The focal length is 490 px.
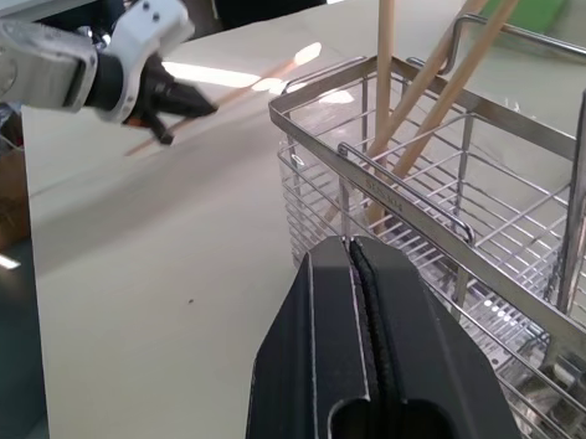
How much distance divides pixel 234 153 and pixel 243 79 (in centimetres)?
15.9

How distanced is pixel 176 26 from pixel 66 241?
0.198 meters

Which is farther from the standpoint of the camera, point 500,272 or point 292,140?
point 292,140

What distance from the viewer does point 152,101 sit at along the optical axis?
41.1cm

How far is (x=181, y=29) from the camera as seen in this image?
393mm

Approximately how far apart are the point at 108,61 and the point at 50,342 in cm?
21.6

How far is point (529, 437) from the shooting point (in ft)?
0.736

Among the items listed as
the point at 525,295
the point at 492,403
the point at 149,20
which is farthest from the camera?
the point at 149,20

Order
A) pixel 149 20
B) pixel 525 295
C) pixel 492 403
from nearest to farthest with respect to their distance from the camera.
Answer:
1. pixel 492 403
2. pixel 525 295
3. pixel 149 20

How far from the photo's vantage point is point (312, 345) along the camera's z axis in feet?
0.208

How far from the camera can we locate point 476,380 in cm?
6.2

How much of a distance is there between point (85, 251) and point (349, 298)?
1.198ft

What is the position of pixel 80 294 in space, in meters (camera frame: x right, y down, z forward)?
(-0.159, 0.056, 0.360)

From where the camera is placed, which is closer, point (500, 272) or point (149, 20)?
point (500, 272)

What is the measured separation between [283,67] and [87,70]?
0.976 feet

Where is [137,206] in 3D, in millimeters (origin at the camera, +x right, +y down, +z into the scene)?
(-137, -11, 426)

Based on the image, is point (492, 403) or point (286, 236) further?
point (286, 236)

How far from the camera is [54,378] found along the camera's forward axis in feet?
1.017

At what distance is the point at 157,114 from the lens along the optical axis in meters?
0.428

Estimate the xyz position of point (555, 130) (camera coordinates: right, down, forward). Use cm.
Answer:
(11.4, -3.9, 21.7)

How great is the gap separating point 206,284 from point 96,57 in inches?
7.56

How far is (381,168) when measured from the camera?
20.4cm

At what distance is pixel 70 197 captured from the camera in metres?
0.445
